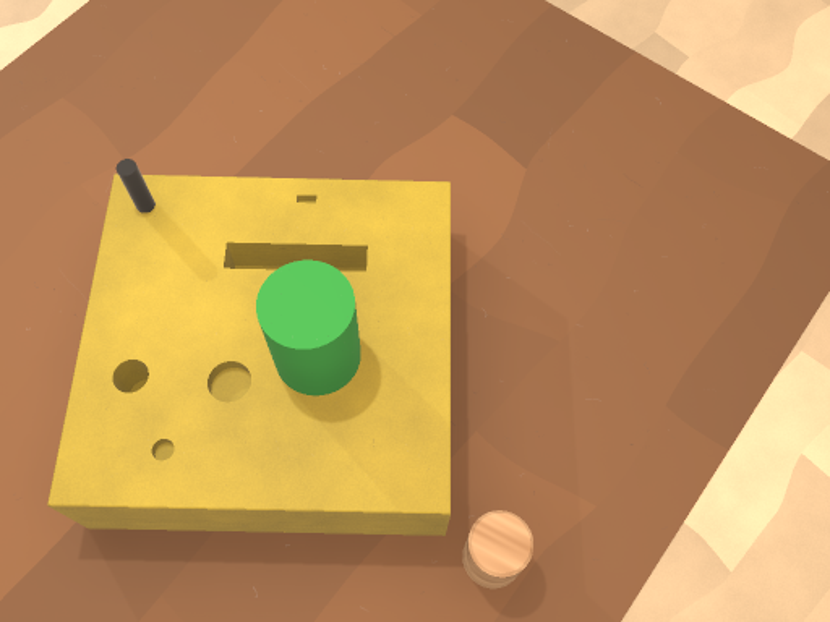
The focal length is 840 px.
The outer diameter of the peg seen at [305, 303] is 3.6 cm.
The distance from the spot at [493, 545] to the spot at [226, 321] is 14.2 cm.
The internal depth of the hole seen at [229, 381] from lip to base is 0.7 cm.
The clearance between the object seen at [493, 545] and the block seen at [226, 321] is 0.9 cm.
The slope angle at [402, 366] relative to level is 0°.
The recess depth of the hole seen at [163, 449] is 0.5 cm.
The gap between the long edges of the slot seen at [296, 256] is 1.3 cm.
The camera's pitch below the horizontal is 65°.
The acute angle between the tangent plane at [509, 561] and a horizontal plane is 1°.
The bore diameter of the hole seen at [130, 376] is 1.5 cm.
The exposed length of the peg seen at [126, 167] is 2.9 cm.
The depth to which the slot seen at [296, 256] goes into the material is 2.1 cm.
